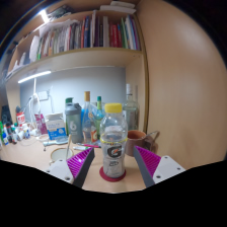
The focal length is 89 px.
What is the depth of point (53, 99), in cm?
63.6
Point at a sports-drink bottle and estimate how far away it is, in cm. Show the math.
Pixel: (113, 140)
Edge pixels: (100, 140), (126, 140)
Size in the image = 126 - 100 = 26 px
True size ~ 6.0 cm
Depth = focal length * true size / size in the image = 89 * 6.0 / 26 = 20.5 cm
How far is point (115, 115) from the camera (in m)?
0.200
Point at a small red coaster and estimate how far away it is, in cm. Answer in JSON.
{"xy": [113, 179], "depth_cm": 23.2}
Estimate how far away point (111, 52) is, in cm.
33.7
